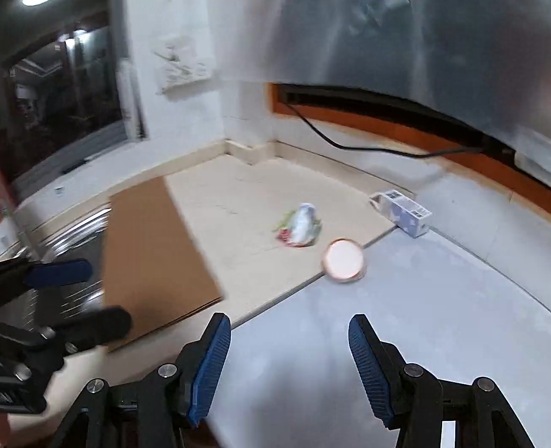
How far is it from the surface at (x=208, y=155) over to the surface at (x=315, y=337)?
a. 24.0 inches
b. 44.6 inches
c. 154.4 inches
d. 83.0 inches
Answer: a
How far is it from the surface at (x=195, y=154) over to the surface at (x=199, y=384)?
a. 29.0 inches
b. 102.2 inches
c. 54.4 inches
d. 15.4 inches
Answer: a
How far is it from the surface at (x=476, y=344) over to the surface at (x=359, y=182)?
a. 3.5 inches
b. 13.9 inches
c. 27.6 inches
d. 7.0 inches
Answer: b
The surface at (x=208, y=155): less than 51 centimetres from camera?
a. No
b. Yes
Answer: a
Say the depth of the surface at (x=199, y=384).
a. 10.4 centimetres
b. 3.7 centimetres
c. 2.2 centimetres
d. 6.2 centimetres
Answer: d
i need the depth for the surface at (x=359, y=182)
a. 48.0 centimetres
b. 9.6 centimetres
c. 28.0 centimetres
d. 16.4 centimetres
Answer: a
